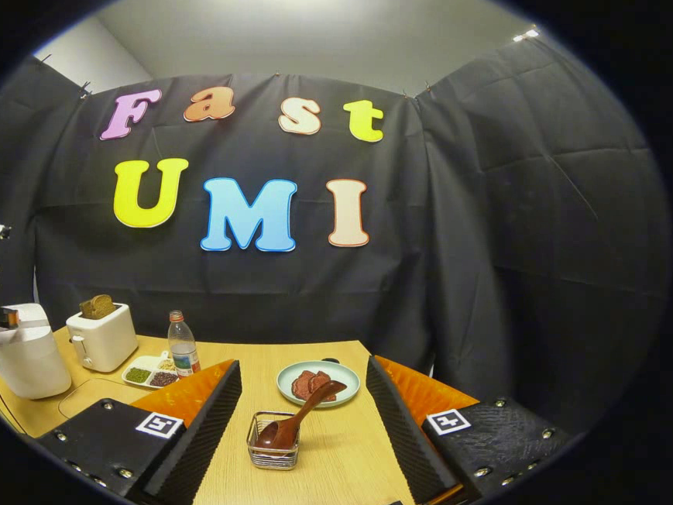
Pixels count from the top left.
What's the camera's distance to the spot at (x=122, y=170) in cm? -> Roughly 65.5 centimeters.
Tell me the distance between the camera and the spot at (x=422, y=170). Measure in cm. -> Roughly 100.1 centimeters.
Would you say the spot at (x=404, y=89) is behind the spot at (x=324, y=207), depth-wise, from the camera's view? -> Yes.
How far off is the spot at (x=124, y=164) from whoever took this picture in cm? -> Roughly 65.4 centimeters.
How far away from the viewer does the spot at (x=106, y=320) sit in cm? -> Roughly 40.5 centimeters.
